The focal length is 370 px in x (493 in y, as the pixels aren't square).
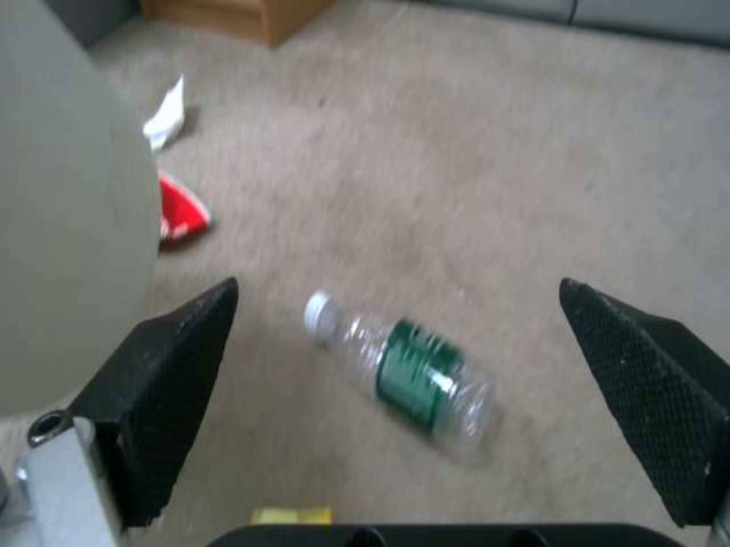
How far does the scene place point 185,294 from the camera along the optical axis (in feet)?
1.27

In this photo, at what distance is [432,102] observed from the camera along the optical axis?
1.974ft

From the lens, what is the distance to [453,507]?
268 mm

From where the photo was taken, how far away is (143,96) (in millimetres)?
651

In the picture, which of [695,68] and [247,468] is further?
[695,68]

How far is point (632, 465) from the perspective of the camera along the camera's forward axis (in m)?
0.28

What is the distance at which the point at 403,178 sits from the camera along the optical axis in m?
0.49

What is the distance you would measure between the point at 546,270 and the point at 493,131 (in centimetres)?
22.0

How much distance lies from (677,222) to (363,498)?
426mm

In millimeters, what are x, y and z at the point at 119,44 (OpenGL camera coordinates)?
(-515, 365, -772)

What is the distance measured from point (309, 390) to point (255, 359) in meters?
0.06

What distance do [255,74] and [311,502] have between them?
1.959 ft

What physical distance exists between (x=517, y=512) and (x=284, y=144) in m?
0.46

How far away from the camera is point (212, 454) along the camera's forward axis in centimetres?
29.9

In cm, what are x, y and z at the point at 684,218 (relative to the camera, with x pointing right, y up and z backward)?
(37.3, 4.9, -42.2)

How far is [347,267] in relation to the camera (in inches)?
15.88

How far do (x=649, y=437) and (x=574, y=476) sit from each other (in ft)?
0.72

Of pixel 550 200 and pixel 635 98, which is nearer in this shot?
pixel 550 200

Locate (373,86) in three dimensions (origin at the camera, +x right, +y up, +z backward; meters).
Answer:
(0.017, 0.246, -0.641)

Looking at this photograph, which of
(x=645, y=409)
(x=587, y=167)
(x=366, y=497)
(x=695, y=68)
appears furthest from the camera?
(x=695, y=68)

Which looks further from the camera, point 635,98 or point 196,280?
point 635,98

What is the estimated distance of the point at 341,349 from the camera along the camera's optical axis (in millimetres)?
337

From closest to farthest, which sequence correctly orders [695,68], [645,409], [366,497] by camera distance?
[645,409], [366,497], [695,68]
